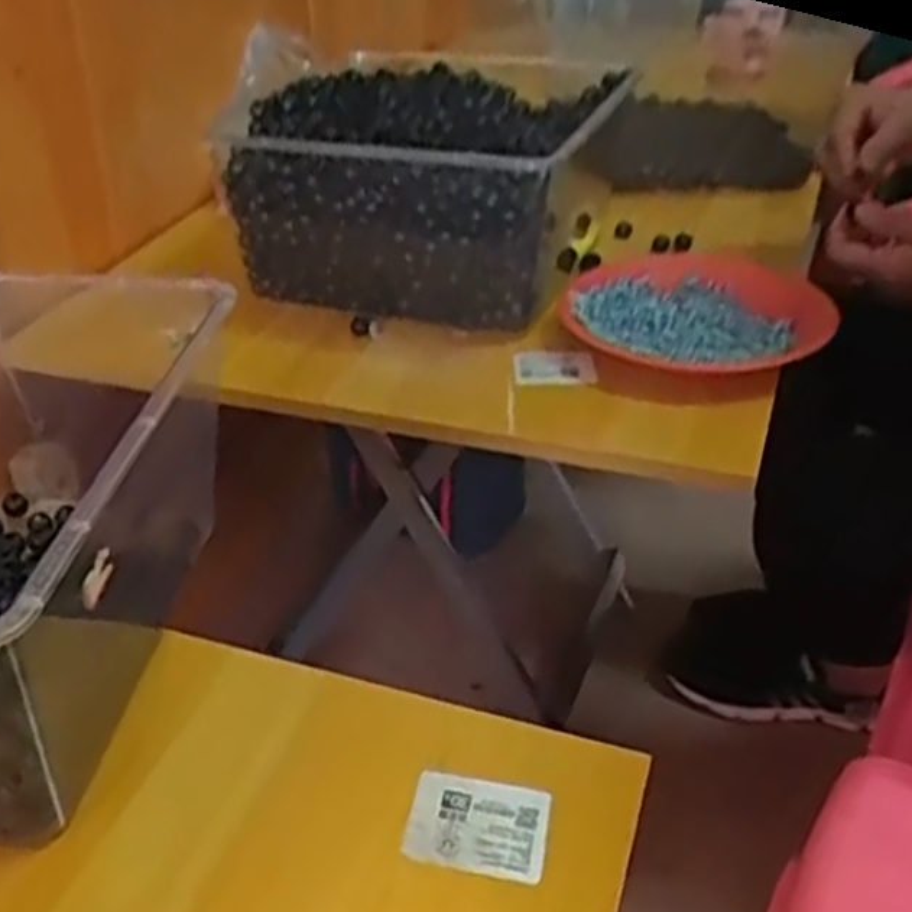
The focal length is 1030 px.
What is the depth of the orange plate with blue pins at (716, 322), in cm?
80.3
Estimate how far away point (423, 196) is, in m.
0.831
